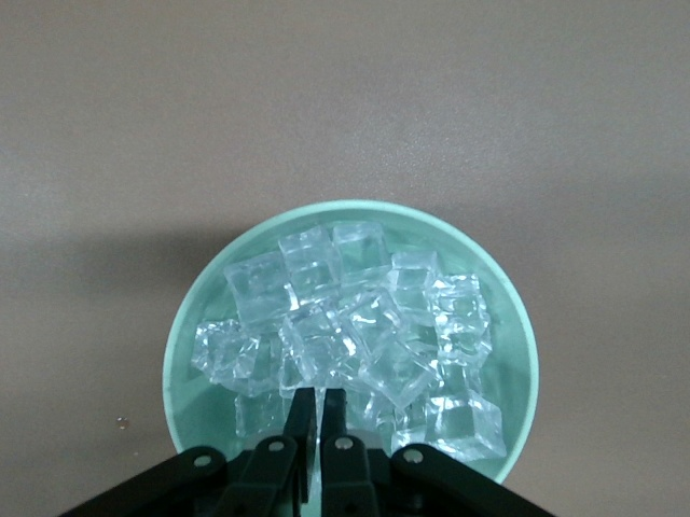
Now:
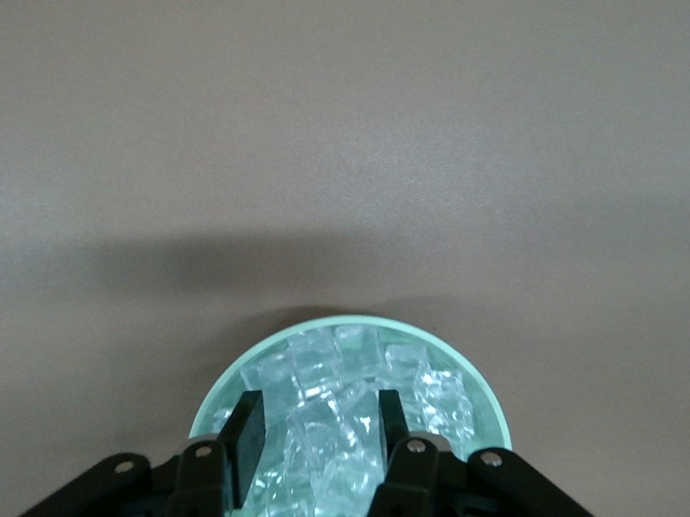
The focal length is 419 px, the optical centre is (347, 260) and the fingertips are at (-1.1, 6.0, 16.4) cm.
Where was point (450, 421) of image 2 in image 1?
[464, 327]
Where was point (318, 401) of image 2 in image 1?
[315, 310]
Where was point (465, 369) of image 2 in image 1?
[484, 263]
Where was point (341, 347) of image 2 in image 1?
[340, 251]
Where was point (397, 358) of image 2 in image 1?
[403, 266]
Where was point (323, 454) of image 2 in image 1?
[322, 366]
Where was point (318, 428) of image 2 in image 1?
[316, 340]
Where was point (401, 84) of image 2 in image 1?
out of view
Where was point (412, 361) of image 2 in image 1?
[420, 268]
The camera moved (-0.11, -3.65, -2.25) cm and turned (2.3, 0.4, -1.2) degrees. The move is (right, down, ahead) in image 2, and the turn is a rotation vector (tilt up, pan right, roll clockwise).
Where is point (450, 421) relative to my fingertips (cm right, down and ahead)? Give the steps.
Same point in image 1: (464, 327)
Lens distortion: small
Corrected for the turn = (464, 327) rotated by (-2.3, -0.4, 1.2) degrees = (460, 347)
Disparity in y = 347 - 421 = -74 px
Pixels from centre = 347 - 260 = 87 px
Depth = (focal length * move down - pixels from centre * move ahead) / disparity = (419 * (-3.65) - 87 * (-2.25)) / (-74) = (-1529.35 - (-195.75)) / (-74) = -1333.6 / (-74) = 18.0 cm
Right of the camera = (x - centre x) * depth / focal length = (450 - 347) * 18.0 / 419 = 4.4 cm
Down from the camera = (y - centre y) * depth / focal length = (421 - 260) * 18.0 / 419 = 6.9 cm
Offset = (right, down, depth) - fingertips = (4.4, 6.9, 18.0) - (-1.1, 6.0, 16.4) = (5.5, 0.9, 1.6) cm
If I closed now, would that point be between the fingertips? no
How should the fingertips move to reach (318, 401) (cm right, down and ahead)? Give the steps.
Same point in image 1: (315, 310)
Lens distortion: small
Corrected for the turn = (315, 310) rotated by (-2.3, -0.4, 1.2) degrees = (311, 326)
Disparity in y = 326 - 401 = -75 px
Pixels from centre = 326 - 260 = 66 px
Depth = (focal length * move down - pixels from centre * move ahead) / disparity = (419 * (-3.65) - 66 * (-2.25)) / (-75) = (-1529.35 - (-148.5)) / (-75) = -1380.85 / (-75) = 18.4 cm
Right of the camera = (x - centre x) * depth / focal length = (318 - 347) * 18.4 / 419 = -1.3 cm
Down from the camera = (y - centre y) * depth / focal length = (401 - 260) * 18.4 / 419 = 6.2 cm
Offset = (right, down, depth) - fingertips = (-1.3, 6.2, 18.4) - (-1.1, 6.0, 16.4) = (-0.2, 0.2, 2.0) cm
If I closed now, would that point be between the fingertips? no
